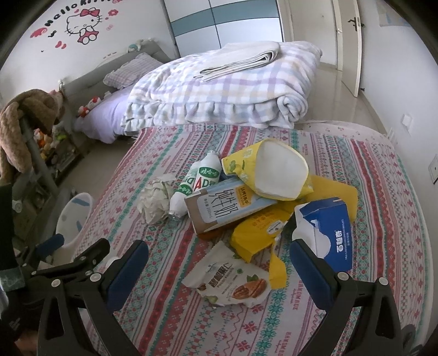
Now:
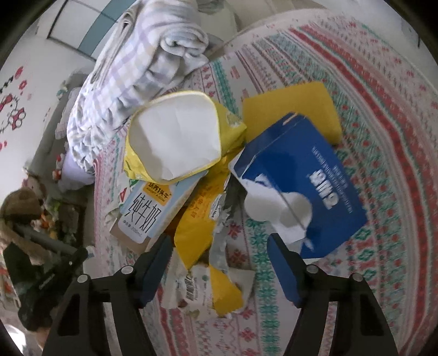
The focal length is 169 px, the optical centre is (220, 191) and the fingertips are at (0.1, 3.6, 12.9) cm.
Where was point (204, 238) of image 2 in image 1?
[262, 241]
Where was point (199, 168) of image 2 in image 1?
[279, 197]
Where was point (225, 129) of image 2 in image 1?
[305, 186]
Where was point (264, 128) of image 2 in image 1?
[320, 197]
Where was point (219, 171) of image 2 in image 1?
[281, 207]
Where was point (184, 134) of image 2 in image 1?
[285, 172]
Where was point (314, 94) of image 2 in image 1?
[349, 192]
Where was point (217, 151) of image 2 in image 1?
[296, 195]
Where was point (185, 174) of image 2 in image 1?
[272, 195]
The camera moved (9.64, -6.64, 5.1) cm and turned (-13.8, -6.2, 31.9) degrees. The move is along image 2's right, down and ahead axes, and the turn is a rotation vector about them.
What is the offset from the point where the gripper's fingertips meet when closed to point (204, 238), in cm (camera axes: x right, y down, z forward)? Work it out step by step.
In image 1: (262, 241)
Lens distortion: small
Corrected for the turn = (262, 241) rotated by (13.8, 6.2, -31.9) degrees = (290, 167)
Parallax in x = 290 - 204 = 86 px
Pixels from centre = 290 - 220 = 70 px
Depth = (focal length * move right - pixels from centre * move ahead) / parallax = (169 * 9.64 - 70 * 5.1) / 86 = (1629.16 - 357) / 86 = 1272.16 / 86 = 14.8 cm
Right of the camera ≈ -1.4 cm
Down from the camera ≈ 4.3 cm
Offset = (right, down, depth) - fingertips = (-1.4, 4.3, 14.8) - (0.1, 3.6, 12.9) = (-1.5, 0.7, 1.9) cm
If I closed now, would that point be between the fingertips? no
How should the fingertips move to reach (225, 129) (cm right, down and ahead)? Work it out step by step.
In image 1: (305, 186)
Lens distortion: too large to triangulate
Estimated depth ≈ 13.0 cm
Right of the camera ≈ 0.4 cm
Down from the camera ≈ -5.0 cm
Offset = (right, down, depth) - fingertips = (0.4, -5.0, 13.0) - (0.1, 3.6, 12.9) = (0.3, -8.6, 0.1) cm
If I closed now, would that point be between the fingertips? no
